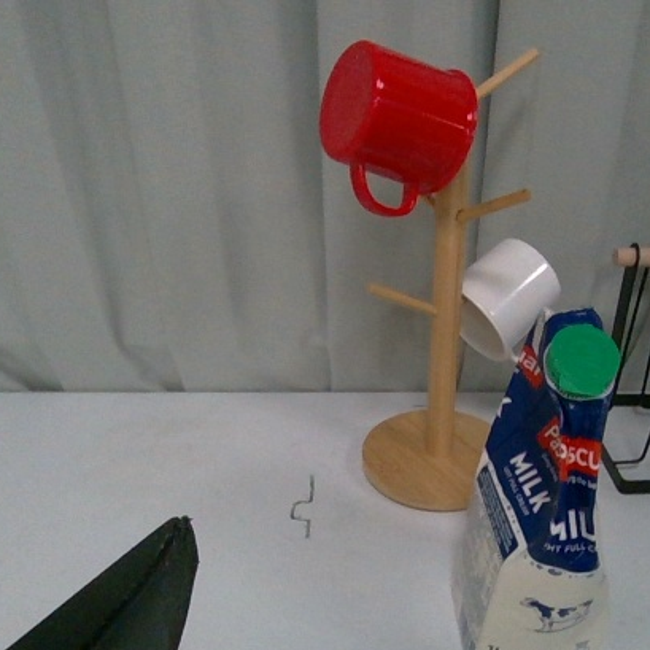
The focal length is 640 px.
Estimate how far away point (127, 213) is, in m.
0.52
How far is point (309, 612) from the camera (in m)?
0.41
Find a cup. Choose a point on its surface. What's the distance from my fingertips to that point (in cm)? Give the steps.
Where the fingertips would meet: at (439, 524), depth ≈ 10.2 cm
Cup: at (396, 115), depth ≈ 33.5 cm
Ahead = object depth − fingertip depth = 33.5 − 10.2 = 23.3 cm
Right of the fingertips ≈ -0.2 cm
Down from the fingertips ≈ -16.7 cm
Total distance = √(ahead² + right² + down²) = √(23.3² + (-0.2)² + (-16.7)²) = 28.7 cm
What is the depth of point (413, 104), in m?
0.34
